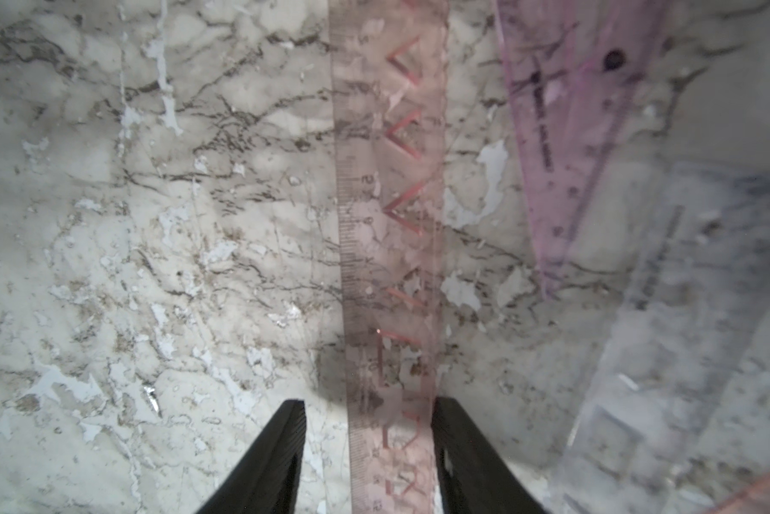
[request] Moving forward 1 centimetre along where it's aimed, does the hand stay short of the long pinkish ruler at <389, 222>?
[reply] yep
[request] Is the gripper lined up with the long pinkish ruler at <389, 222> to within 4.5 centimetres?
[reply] nope
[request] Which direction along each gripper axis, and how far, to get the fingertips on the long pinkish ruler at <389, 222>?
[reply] right by 0.8 centimetres, up by 5.7 centimetres and forward by 2.1 centimetres
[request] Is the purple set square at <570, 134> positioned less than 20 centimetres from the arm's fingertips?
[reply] yep
